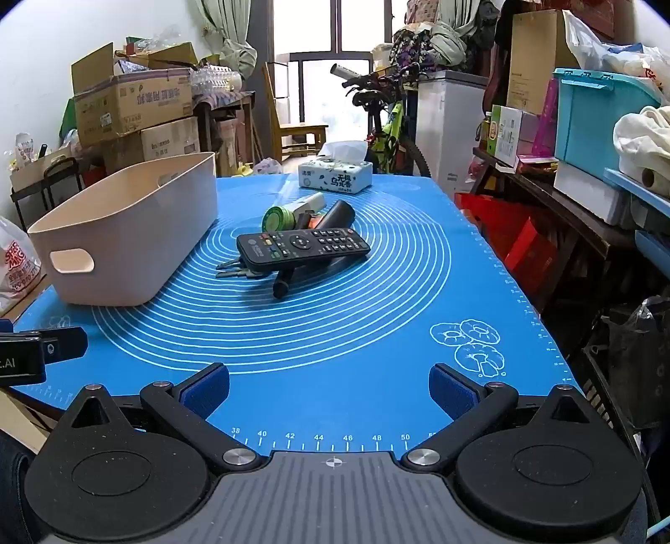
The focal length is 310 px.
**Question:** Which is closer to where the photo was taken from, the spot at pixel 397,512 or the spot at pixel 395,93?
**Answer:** the spot at pixel 397,512

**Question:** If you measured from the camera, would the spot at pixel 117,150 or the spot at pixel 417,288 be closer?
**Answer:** the spot at pixel 417,288

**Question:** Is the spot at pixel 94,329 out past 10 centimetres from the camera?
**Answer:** yep

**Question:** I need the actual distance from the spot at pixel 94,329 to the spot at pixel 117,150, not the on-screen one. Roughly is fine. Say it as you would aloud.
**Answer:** one hundred one centimetres

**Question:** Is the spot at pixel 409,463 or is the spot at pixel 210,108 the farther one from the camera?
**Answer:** the spot at pixel 210,108

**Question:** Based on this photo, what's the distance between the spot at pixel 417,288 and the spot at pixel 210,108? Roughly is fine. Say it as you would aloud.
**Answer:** one hundred twenty-seven centimetres

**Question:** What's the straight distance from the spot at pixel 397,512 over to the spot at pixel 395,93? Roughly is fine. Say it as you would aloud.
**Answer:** one hundred fifty-eight centimetres

